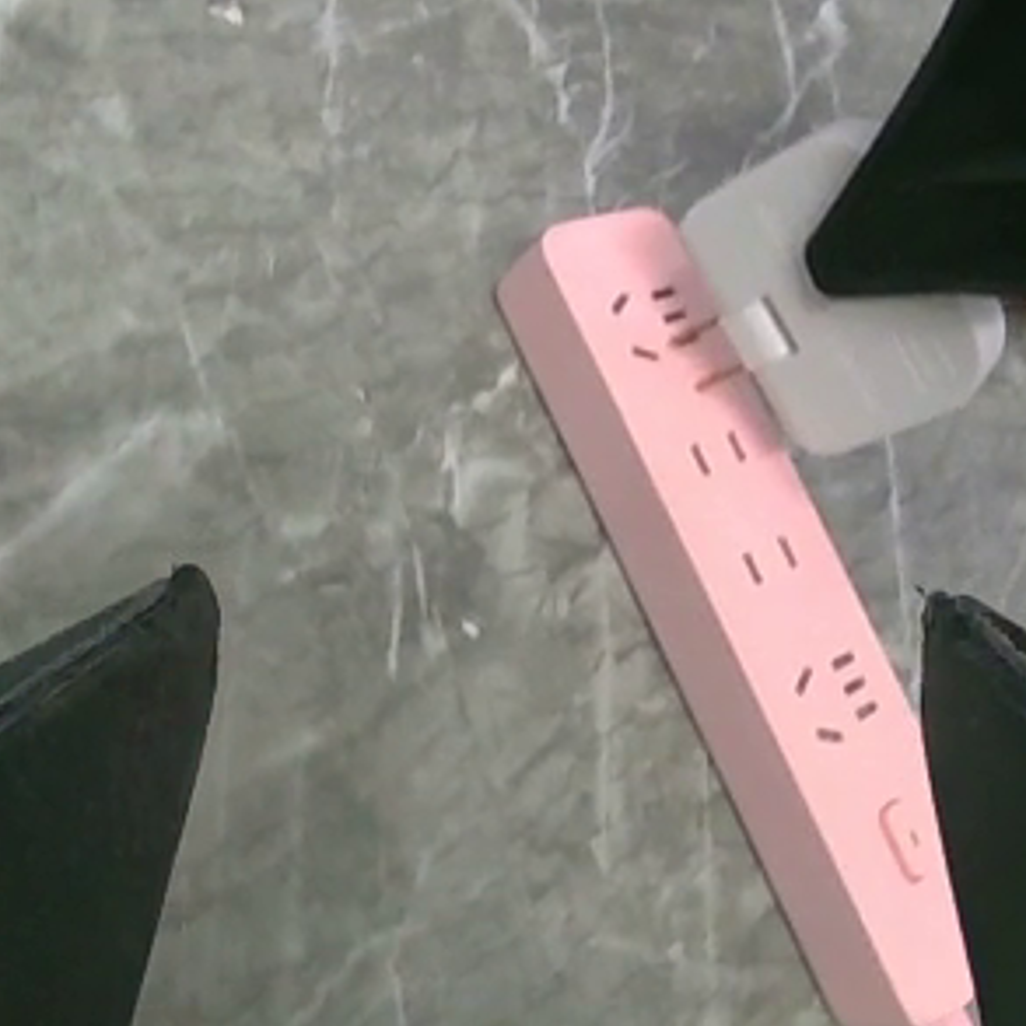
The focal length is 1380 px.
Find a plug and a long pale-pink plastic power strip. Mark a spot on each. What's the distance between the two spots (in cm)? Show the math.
Plug: pixel (852, 372), depth ~ 29.8 cm
Long pale-pink plastic power strip: pixel (789, 688), depth ~ 31.1 cm
Gap across the image ~ 7.2 cm
Depth gap = 31.1 - 29.8 = 1.3 cm
Total distance = sqrt(gap across the image**2 + depth gap**2) = sqrt(7.2**2 + 1.3**2) = 7.3 cm
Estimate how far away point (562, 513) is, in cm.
32.8
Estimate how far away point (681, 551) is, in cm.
31.1
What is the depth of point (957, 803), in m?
0.132
